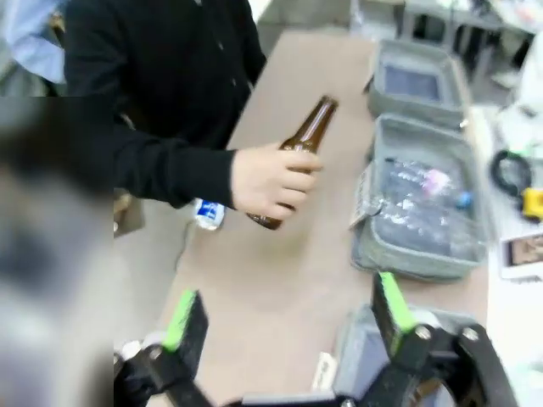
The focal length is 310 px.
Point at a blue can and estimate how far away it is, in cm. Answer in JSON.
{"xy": [208, 214], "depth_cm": 56.2}
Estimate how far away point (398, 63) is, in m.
0.780
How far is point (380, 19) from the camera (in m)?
1.585
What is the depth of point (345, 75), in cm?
78.8
